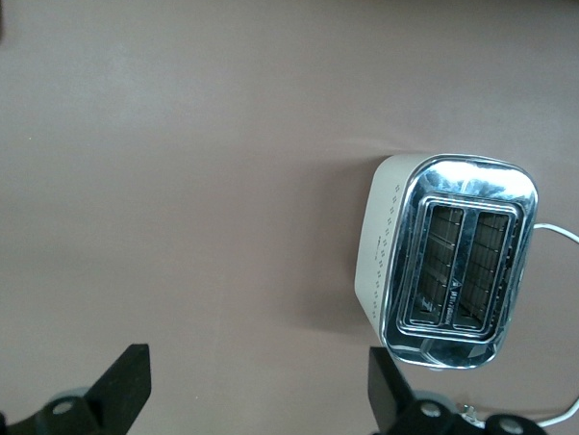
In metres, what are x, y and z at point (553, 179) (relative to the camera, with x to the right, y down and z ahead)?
(0.418, -0.060, 0.587)

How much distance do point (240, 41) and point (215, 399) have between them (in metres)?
0.579

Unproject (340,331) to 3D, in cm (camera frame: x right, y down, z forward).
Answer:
(8.6, 19.0, 61.9)

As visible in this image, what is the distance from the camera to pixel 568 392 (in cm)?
65.0

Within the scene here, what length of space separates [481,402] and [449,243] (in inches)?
15.80

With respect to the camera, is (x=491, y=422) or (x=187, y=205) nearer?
(x=491, y=422)

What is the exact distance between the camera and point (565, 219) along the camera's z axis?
0.598 m

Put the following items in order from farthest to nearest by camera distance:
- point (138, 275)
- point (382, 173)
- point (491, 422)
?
1. point (138, 275)
2. point (382, 173)
3. point (491, 422)

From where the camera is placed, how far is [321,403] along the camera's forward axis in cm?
64.1

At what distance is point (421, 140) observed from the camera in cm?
57.0

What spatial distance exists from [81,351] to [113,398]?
0.598m

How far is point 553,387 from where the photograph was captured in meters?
0.647

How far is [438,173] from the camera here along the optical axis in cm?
39.8

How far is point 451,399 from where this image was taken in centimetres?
64.5

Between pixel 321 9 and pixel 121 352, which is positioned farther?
pixel 121 352

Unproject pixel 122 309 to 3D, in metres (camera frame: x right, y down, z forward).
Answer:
(-0.273, 0.150, 0.602)

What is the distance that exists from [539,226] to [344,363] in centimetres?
38.8

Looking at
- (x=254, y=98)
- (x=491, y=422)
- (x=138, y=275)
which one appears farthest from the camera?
(x=138, y=275)

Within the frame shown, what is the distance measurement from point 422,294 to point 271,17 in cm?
43.3

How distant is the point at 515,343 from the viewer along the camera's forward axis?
2.071 feet

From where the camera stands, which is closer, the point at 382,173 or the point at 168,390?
the point at 382,173

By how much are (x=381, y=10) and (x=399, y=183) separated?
28.2 cm

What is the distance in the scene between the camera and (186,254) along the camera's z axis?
1.936ft
